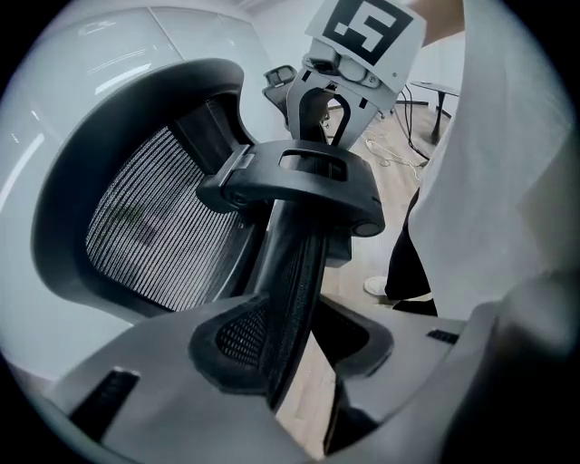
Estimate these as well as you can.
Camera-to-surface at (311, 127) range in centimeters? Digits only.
17.4
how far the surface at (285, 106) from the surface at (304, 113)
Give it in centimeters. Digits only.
148.6
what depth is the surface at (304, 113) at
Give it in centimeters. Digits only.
15.4
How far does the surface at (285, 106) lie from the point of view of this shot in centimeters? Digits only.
112.9
